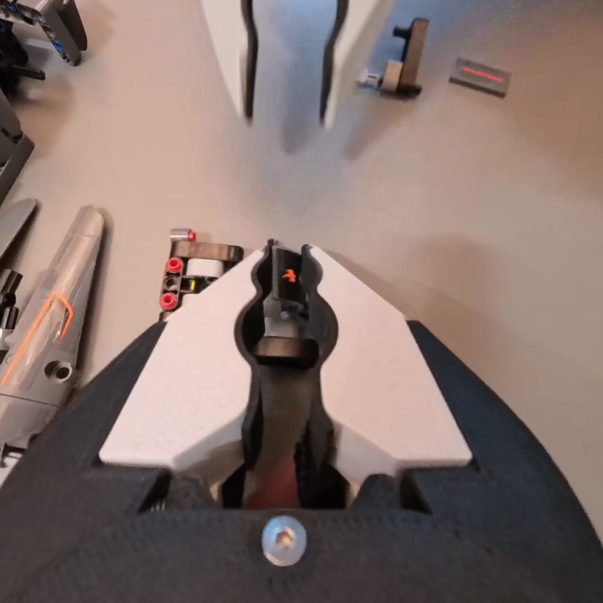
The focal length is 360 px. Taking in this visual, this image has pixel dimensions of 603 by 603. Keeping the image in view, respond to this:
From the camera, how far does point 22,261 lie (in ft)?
0.524

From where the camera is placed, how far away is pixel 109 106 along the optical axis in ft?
0.608

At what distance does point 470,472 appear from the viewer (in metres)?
0.064

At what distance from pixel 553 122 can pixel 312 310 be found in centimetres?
19.2

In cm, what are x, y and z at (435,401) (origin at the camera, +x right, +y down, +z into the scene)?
(2.7, 2.0, 7.5)

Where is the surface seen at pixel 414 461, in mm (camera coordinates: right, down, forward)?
(19, 27, 65)

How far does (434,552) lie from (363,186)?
0.162 meters

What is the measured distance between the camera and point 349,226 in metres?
0.176

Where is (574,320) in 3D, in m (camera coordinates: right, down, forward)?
(0.124, 0.008, 0.171)

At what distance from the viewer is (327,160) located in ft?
0.609

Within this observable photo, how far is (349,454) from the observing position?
0.069 metres

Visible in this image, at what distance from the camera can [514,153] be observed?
0.638 ft

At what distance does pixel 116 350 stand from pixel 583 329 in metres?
0.207

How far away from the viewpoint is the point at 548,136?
19.9 centimetres

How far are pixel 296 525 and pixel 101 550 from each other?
0.086ft

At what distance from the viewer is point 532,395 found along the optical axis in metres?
0.160

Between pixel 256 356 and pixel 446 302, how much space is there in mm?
90
